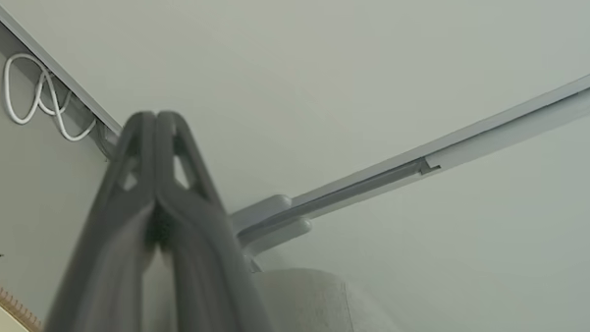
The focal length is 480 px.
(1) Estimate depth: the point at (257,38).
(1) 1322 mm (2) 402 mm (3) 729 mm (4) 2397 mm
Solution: 3
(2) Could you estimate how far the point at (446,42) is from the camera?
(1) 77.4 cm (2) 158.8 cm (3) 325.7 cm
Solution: 1
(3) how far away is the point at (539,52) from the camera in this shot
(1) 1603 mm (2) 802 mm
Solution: 2
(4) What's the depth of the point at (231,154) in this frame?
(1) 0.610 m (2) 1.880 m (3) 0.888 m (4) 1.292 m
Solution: 3
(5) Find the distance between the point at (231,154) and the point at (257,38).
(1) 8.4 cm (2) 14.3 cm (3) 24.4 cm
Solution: 3
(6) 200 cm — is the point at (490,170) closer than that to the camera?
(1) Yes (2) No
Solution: 1
